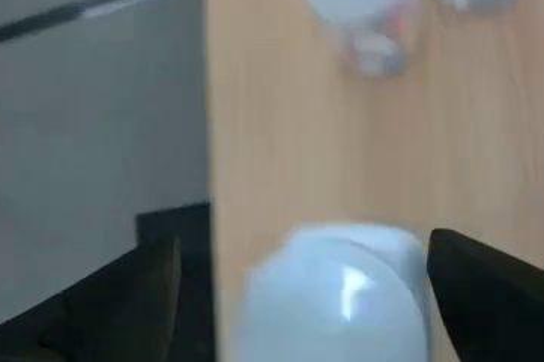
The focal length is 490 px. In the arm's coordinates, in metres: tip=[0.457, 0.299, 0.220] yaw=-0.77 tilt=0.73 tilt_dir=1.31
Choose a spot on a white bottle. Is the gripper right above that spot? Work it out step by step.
White bottle: at (337, 326)
Where the gripper would land: (303, 253)
Error right in the picture ≈ 0.012 m
Error up in the picture ≈ -0.015 m
Picture right, in the arm's axes = (cos(yaw), sin(yaw)) = (cos(-0.77), sin(-0.77)) = (0.718, -0.696)
Picture up, in the arm's axes = (-sin(yaw), cos(yaw)) = (0.696, 0.718)
Move = error right × picture right + error up × picture up = 0.012 × (0.718, -0.696) + (-0.015) × (0.696, 0.718) = (-0.002, -0.019) m
Target = tip + move = (0.457, 0.299) + (-0.002, -0.019) = (0.455, 0.280) m
Distance to move = √((-0.002)² + (-0.019)²) = 0.019 m
Lined up (within 0.02 m)? 0.019 < 0.02, so yes
